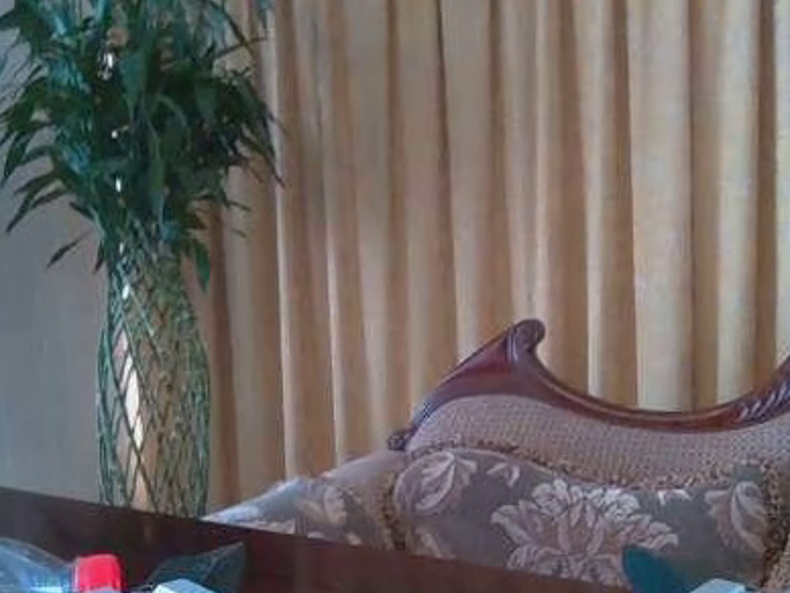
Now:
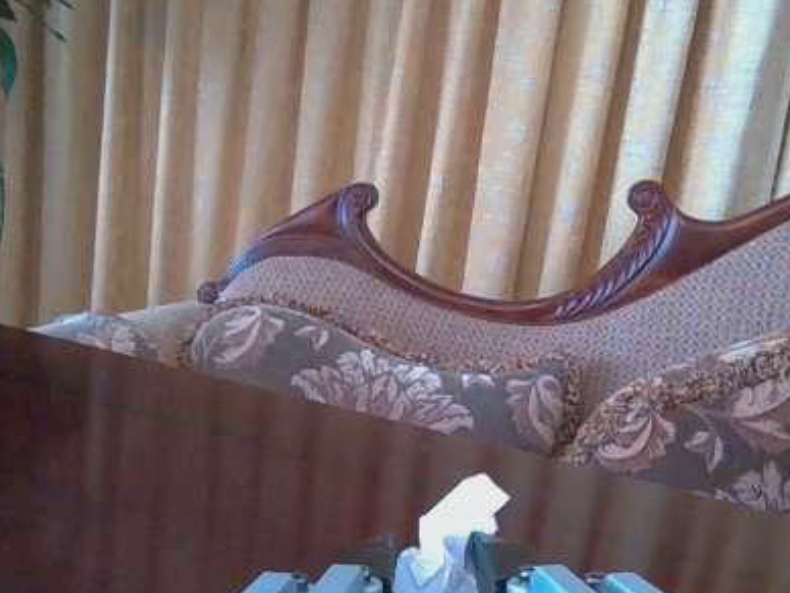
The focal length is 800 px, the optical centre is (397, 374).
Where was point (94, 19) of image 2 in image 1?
[264, 212]
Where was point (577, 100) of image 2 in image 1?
[722, 201]
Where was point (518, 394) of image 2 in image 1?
[718, 505]
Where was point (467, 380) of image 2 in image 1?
[663, 496]
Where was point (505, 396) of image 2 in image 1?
[706, 508]
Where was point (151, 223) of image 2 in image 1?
[332, 378]
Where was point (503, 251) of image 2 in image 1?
[675, 360]
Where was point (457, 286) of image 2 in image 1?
[634, 403]
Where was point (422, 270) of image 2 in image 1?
[596, 392]
